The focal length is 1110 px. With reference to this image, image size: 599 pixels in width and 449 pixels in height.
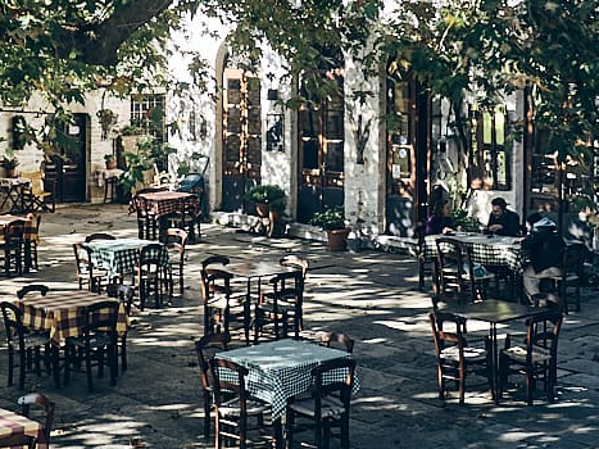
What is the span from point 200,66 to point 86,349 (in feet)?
21.0

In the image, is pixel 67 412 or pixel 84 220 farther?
pixel 84 220

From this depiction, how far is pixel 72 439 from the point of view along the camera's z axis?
10.5 metres

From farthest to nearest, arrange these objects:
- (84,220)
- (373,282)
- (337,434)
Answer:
(84,220) > (373,282) > (337,434)

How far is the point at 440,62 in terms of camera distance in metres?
10.2

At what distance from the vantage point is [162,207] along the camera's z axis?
22.0 meters

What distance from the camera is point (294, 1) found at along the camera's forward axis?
1794cm

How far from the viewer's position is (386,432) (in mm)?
10678

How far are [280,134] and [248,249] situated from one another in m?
3.53

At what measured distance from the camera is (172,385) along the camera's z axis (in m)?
12.3

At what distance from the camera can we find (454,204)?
21268 mm

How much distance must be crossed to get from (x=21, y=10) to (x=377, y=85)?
1223 cm

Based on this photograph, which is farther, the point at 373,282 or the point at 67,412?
the point at 373,282

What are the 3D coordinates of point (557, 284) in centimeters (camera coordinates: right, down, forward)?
(327, 74, 1423)

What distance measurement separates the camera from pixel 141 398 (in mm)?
11846

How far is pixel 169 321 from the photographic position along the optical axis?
617 inches

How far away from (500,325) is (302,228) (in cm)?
1183

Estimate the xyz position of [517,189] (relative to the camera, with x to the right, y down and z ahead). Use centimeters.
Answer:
(394, -65, 2013)

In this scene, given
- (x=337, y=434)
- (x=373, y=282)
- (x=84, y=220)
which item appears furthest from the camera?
(x=84, y=220)

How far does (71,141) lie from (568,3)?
15.1 ft

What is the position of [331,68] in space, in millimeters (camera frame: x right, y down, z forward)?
(582, -2831, 19960)

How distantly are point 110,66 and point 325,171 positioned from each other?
11.9 metres

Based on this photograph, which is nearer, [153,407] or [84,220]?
[153,407]
